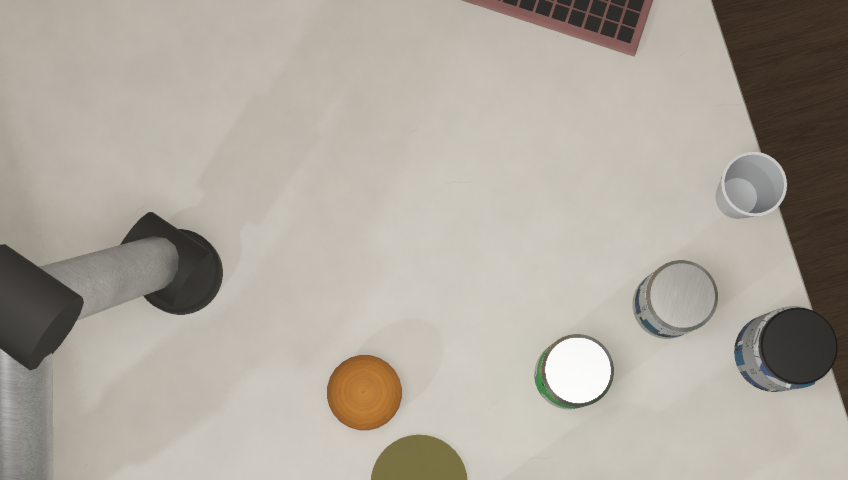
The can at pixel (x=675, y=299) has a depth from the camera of 155 centimetres.
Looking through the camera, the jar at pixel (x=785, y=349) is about 153 centimetres away.
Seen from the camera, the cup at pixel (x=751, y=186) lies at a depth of 168 centimetres.
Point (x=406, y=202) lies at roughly 168 centimetres from the camera.
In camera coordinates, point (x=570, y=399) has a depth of 154 centimetres.
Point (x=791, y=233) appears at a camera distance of 262 centimetres.
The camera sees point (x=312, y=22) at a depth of 171 centimetres.
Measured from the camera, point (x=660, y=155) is 169 centimetres away.
